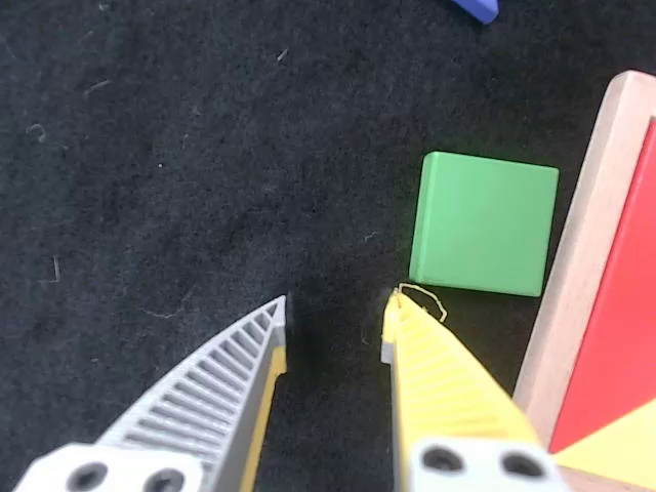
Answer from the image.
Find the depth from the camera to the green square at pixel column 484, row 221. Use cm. I'd say 12.2 cm.
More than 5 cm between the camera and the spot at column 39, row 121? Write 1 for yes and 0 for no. 1
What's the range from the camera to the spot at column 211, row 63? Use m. Approximately 0.124 m.
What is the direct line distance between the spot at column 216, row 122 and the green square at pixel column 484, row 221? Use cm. About 7.5 cm, straight-line.
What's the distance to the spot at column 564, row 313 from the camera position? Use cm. Roughly 12.7 cm from the viewpoint.
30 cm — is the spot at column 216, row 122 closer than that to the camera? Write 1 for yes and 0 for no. 1
